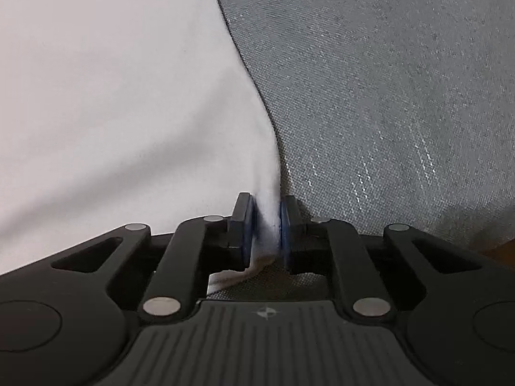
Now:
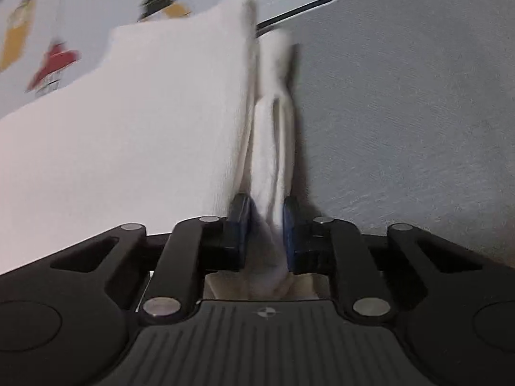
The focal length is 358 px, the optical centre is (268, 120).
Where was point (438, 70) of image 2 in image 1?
out of view
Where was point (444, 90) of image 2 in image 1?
out of view
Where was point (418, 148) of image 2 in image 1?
out of view
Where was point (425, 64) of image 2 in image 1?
out of view
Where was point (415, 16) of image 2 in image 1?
out of view
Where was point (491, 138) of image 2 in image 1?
out of view
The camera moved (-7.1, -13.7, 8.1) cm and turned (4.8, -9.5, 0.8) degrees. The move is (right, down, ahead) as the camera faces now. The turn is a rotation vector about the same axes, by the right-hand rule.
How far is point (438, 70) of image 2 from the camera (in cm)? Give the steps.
Match in image 1: out of view, so can't triangulate
Depth by eye: about 18.6 cm
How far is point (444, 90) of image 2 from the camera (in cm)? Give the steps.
Match in image 1: out of view, so can't triangulate
Depth by eye: about 18.0 cm
